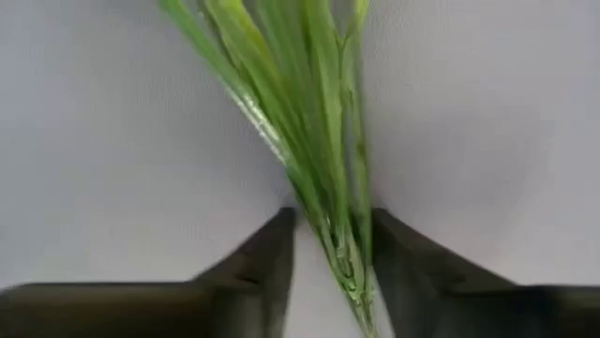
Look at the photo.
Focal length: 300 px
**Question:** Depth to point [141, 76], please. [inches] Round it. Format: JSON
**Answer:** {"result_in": 3}

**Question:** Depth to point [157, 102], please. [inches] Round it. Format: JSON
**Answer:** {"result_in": 3}

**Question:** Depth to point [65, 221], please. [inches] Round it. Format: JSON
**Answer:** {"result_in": 4}

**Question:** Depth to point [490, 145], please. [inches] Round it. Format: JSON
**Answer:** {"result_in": 3}

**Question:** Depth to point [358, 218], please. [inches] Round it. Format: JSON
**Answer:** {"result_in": 4}

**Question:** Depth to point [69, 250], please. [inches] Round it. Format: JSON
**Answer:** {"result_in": 4}

